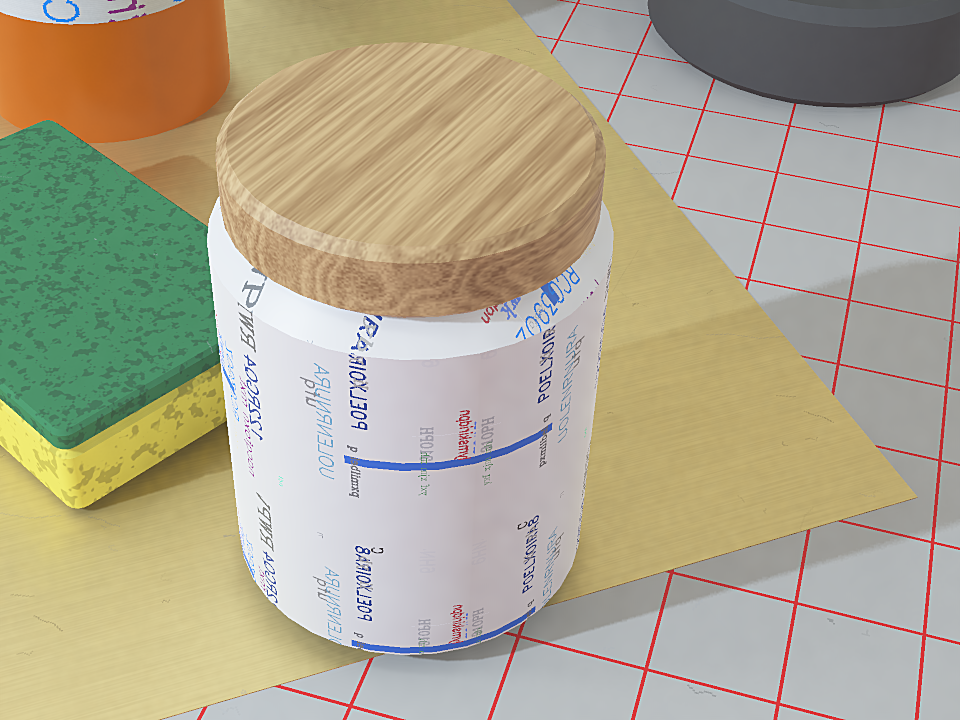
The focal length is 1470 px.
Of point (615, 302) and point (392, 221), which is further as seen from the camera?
point (615, 302)

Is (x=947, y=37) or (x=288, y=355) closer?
(x=288, y=355)

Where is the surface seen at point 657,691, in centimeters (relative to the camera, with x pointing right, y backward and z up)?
(3.6, -30.2, -6.8)

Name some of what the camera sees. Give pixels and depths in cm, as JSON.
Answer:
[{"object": "jar", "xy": [410, 338], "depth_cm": 24.6}]

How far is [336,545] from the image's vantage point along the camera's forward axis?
28.0 centimetres

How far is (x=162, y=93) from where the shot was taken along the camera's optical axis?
0.44m

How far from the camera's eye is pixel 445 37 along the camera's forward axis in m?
0.50

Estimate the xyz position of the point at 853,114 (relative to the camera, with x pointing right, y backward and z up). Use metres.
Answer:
(0.120, -0.472, 0.079)

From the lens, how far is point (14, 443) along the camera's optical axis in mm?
338

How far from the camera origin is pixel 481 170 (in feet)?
0.83

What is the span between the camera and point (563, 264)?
0.25m

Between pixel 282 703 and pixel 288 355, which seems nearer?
pixel 288 355

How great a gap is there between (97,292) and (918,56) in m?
0.27

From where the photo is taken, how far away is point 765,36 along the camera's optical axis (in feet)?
1.51

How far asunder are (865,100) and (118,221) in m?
0.24

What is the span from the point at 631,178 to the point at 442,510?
7.67 inches

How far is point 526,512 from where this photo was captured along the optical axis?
283 millimetres

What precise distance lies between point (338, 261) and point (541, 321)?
0.124 ft
